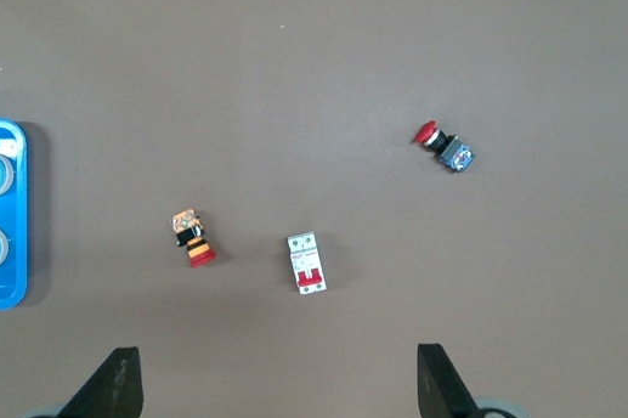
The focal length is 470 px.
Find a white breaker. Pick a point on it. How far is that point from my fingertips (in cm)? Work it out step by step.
Where the fingertips would meet: at (278, 354), depth ≈ 16.4 cm
White breaker: at (307, 263), depth ≈ 60.8 cm
Ahead = object depth - fingertip depth = 60.8 - 16.4 = 44.4 cm
Right of the fingertips ≈ 0.8 cm
Down from the fingertips ≈ 4.4 cm
Total distance = √(ahead² + right² + down²) = √(44.4² + 0.8² + 4.4²) = 44.6 cm
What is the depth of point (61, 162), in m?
0.669
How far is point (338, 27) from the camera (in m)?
0.666
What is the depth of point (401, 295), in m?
0.677
